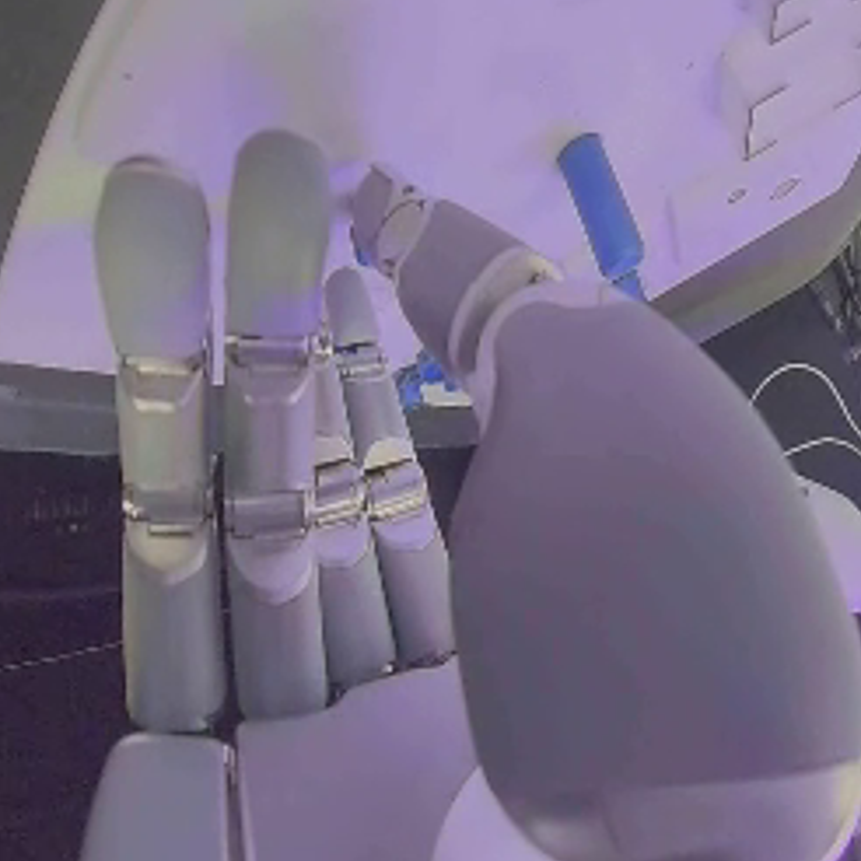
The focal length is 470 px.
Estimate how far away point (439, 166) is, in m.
0.16
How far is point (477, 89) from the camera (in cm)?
13.4
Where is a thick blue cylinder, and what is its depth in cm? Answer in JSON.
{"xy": [593, 183], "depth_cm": 15.2}
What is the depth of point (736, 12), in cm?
13.2
